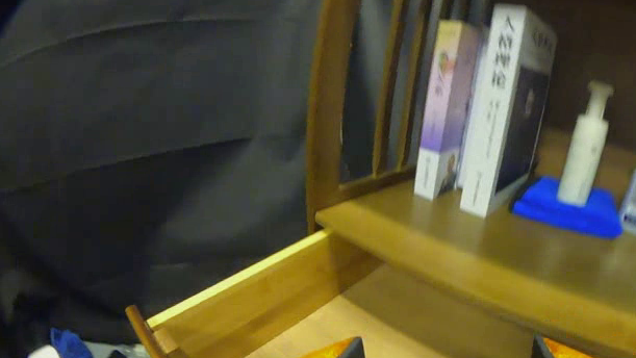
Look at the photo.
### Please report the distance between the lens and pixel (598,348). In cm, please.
Roughly 14.1cm from the viewpoint.

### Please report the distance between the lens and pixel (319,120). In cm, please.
Roughly 33.3cm from the viewpoint.

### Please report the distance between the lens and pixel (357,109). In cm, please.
Roughly 88.7cm from the viewpoint.

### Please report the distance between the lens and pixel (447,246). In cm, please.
Roughly 28.7cm from the viewpoint.

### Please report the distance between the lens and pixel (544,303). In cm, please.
Roughly 19.3cm from the viewpoint.

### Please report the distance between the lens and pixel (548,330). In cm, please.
Roughly 17.1cm from the viewpoint.

